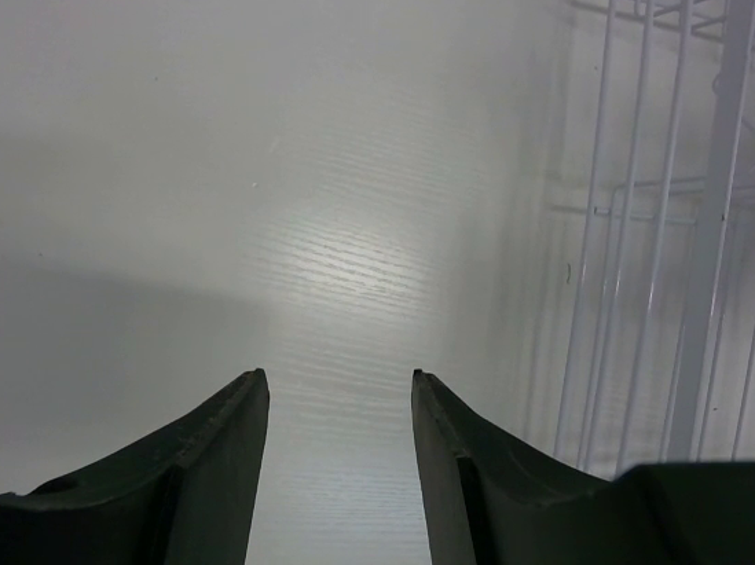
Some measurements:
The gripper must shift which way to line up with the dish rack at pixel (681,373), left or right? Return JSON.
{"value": "right"}
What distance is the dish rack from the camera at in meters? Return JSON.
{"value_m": 0.206}
